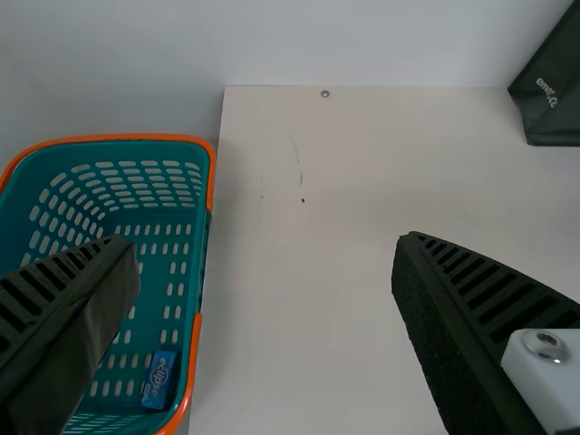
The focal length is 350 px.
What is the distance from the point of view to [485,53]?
0.551 metres

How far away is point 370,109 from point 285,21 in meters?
0.190

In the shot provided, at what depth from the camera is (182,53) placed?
54.8cm

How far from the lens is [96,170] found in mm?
542

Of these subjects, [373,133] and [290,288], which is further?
[373,133]

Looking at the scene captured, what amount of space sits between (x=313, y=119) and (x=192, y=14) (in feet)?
0.753

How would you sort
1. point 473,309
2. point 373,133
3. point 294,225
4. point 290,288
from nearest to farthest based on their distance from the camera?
point 473,309 → point 290,288 → point 294,225 → point 373,133

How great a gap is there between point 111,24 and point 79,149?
188 mm

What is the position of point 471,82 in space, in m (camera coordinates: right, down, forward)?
(0.310, -0.221, 0.600)

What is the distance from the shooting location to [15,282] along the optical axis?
8.5 cm

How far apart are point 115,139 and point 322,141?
30.3 cm

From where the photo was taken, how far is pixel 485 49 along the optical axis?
543mm

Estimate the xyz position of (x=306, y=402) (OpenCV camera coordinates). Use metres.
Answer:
(0.018, 0.209, 0.385)

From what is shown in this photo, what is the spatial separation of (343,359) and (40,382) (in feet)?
1.246

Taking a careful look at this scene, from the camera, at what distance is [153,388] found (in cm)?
49.6

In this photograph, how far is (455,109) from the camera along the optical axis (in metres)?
0.581

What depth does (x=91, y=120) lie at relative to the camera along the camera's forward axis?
0.675 metres

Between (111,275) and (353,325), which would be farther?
(353,325)

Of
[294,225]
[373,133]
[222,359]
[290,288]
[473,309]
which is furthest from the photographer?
[373,133]

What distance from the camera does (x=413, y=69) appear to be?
1.891 ft

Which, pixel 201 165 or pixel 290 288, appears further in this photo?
pixel 201 165

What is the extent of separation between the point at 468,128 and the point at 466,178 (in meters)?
0.099

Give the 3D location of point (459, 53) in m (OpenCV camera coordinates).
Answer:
(0.266, -0.250, 0.550)
